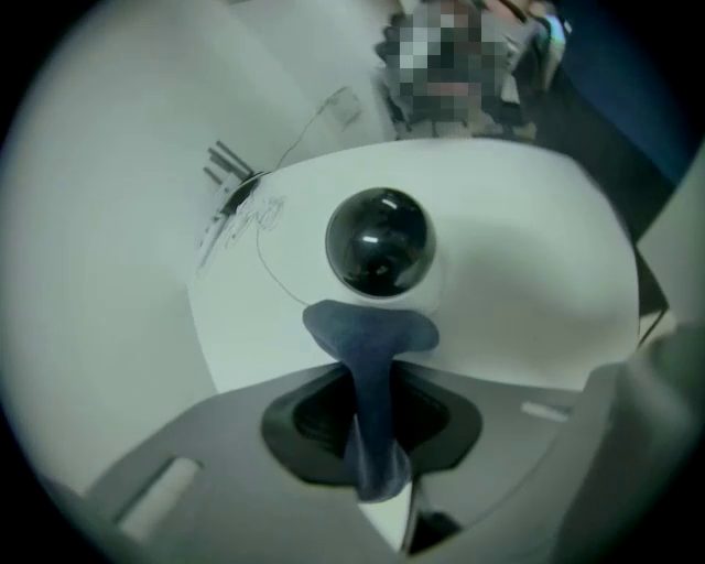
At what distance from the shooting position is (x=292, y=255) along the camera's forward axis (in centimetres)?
26.8

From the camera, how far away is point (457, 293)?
14.7 centimetres

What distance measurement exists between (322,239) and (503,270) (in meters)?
0.24

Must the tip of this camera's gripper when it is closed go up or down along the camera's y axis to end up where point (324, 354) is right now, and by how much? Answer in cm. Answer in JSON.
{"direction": "down", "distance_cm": 3.2}

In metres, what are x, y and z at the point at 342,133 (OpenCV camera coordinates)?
(-0.107, -0.938, 0.854)

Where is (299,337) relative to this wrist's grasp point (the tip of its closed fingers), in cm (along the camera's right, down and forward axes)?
(-8.5, 2.1, 9.1)

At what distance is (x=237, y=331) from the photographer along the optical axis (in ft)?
0.85

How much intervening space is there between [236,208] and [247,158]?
36.9cm

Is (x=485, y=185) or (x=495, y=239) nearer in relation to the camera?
(x=495, y=239)

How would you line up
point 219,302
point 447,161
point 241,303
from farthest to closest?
point 219,302 > point 241,303 > point 447,161

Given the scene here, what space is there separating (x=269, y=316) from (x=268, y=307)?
0.02m

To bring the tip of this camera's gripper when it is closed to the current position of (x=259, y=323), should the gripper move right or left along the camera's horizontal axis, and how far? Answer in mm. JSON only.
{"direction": "left", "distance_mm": 169}

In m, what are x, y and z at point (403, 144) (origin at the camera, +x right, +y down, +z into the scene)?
(0.085, -0.256, 0.257)

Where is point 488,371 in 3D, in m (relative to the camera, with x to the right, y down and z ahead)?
(0.113, 0.080, 0.112)

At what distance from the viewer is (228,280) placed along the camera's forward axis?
34.2cm

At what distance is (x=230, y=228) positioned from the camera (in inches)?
18.49

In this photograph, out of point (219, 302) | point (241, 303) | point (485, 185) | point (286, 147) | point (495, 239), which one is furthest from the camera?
point (286, 147)

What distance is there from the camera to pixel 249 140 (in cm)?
59.0

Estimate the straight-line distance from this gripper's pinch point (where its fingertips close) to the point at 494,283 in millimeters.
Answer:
134

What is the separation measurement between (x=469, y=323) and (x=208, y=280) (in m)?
0.63

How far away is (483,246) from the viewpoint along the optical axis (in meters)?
0.15

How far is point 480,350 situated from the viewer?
12.1 centimetres

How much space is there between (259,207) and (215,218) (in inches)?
12.59

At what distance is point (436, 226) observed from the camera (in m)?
0.18

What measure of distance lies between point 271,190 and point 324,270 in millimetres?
403

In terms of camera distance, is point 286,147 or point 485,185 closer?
point 485,185

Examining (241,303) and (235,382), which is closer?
(235,382)
